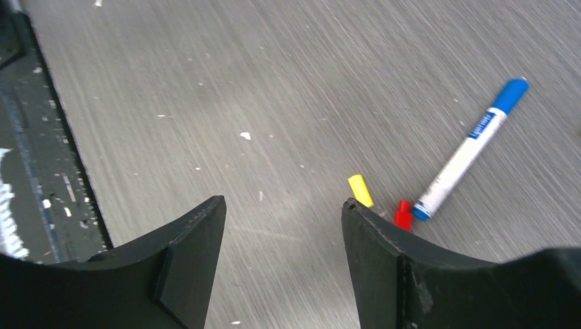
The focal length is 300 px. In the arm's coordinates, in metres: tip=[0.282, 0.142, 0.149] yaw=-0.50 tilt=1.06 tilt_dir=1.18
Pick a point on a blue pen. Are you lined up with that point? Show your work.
Blue pen: at (432, 199)
Where the gripper would land if lowered straight down: (309, 212)
Error right in the picture ≈ 0.105 m
Error up in the picture ≈ 0.010 m
Picture right, in the arm's axes = (cos(yaw), sin(yaw)) = (cos(-0.50), sin(-0.50)) = (0.878, -0.479)
Picture up, in the arm's axes = (-sin(yaw), cos(yaw)) = (0.479, 0.878)
Move = error right * picture right + error up * picture up = 0.105 * (0.878, -0.479) + 0.010 * (0.479, 0.878) = (0.097, -0.042) m
Goal = tip + move = (0.282, 0.142) + (0.097, -0.042) = (0.379, 0.100) m
Length of the move = sqrt(0.097^2 + (-0.042)^2) = 0.106 m
Lined up (within 0.02 m)? 0.106 >= 0.02, so no
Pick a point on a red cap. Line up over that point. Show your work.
Red cap: at (404, 217)
Where the gripper would land if lowered straight down: (309, 212)
Error right in the picture ≈ 0.083 m
Error up in the picture ≈ -0.006 m
Picture right, in the arm's axes = (cos(yaw), sin(yaw)) = (cos(-0.50), sin(-0.50)) = (0.878, -0.479)
Picture up, in the arm's axes = (-sin(yaw), cos(yaw)) = (0.479, 0.878)
Move = error right * picture right + error up * picture up = 0.083 * (0.878, -0.479) + (-0.006) * (0.479, 0.878) = (0.070, -0.045) m
Goal = tip + move = (0.282, 0.142) + (0.070, -0.045) = (0.352, 0.097) m
Length of the move = sqrt(0.070^2 + (-0.045)^2) = 0.083 m
Lined up before moving (within 0.02 m)? 0.083 >= 0.02, so no
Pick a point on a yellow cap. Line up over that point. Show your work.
Yellow cap: at (362, 188)
Where the gripper would land if lowered straight down: (309, 212)
Error right in the picture ≈ 0.049 m
Error up in the picture ≈ 0.020 m
Picture right, in the arm's axes = (cos(yaw), sin(yaw)) = (cos(-0.50), sin(-0.50)) = (0.878, -0.479)
Picture up, in the arm's axes = (-sin(yaw), cos(yaw)) = (0.479, 0.878)
Move = error right * picture right + error up * picture up = 0.049 * (0.878, -0.479) + 0.020 * (0.479, 0.878) = (0.053, -0.006) m
Goal = tip + move = (0.282, 0.142) + (0.053, -0.006) = (0.335, 0.136) m
Length of the move = sqrt(0.053^2 + (-0.006)^2) = 0.053 m
Lined up before moving (within 0.02 m)? 0.053 >= 0.02, so no
